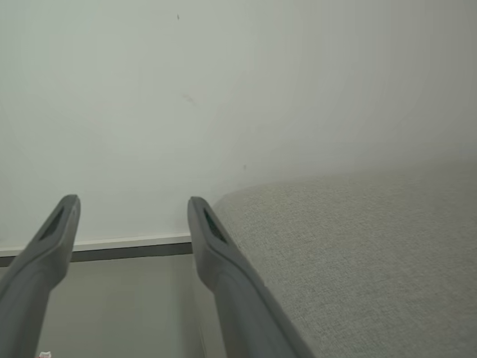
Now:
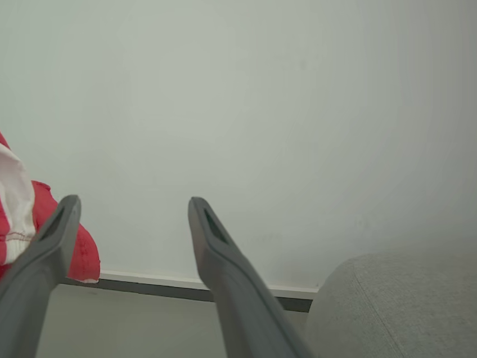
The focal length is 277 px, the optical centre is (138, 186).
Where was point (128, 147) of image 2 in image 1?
[14, 110]
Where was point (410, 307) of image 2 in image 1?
[262, 230]
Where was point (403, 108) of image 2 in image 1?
[267, 60]
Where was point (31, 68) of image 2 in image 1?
out of view
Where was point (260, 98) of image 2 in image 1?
[143, 52]
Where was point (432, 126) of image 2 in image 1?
[292, 76]
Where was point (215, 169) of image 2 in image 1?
[108, 128]
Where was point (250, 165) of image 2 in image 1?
[141, 121]
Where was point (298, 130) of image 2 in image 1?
[181, 84]
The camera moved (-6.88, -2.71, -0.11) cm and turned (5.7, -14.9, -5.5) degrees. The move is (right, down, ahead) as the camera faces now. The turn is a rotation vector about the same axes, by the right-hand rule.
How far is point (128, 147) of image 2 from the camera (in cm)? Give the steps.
Match in image 1: (14, 110)
Lens distortion: small
Corrected for the turn = (14, 110) rotated by (-5.7, 14.9, 5.5) degrees = (100, 136)
Disparity in x = 100 - 128 = -28 px
Pixels from centre = 100 - 138 = -38 px
Depth = (focal length × move right - pixels from centre × move ahead) / disparity = (277 × (-6.88) - (-38) × (-0.11)) / (-28) = (-1905.76 - 4.18) / (-28) = -1909.94 / (-28) = 68.2 cm
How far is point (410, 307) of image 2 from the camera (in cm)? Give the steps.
Match in image 1: (262, 230)
Lens distortion: too large to triangulate
Estimated depth ≈ 28.4 cm
